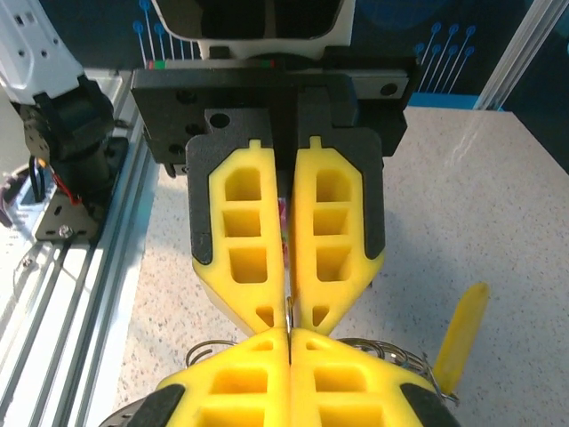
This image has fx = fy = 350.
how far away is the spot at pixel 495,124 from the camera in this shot Its depth is about 705 millimeters.
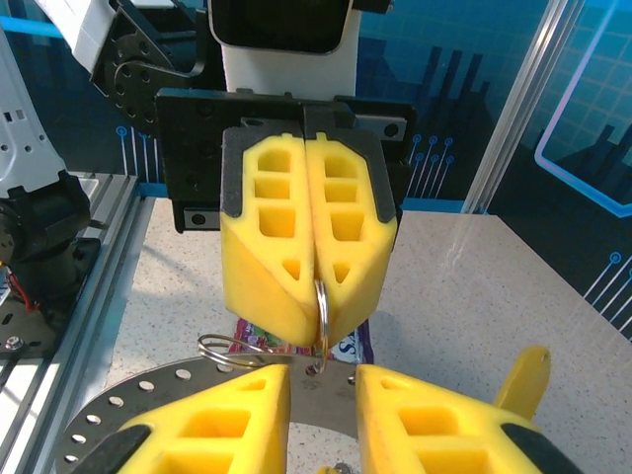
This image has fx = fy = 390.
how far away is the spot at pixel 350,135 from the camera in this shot Its depth is about 133 millimeters.
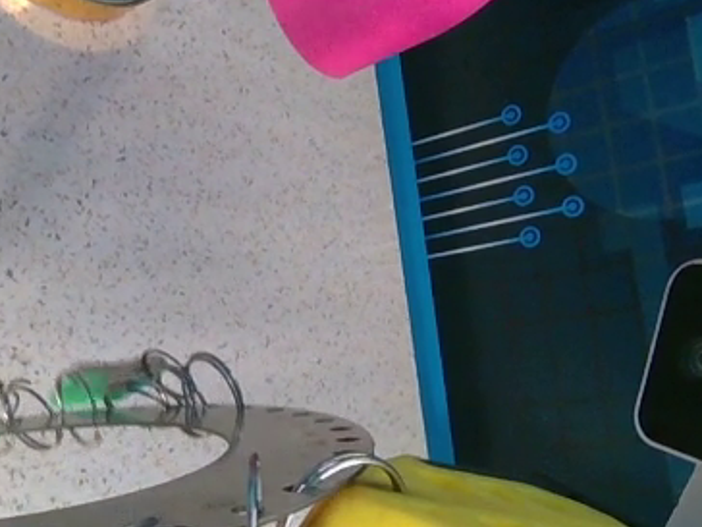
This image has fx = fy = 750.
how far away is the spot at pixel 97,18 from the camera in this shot Its depth is about 398 millimeters.
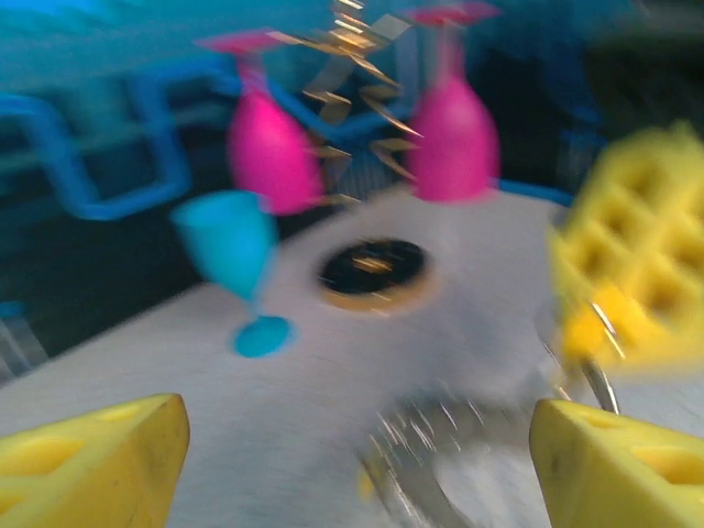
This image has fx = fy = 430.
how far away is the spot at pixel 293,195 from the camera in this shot Its depth is about 461 millimeters.
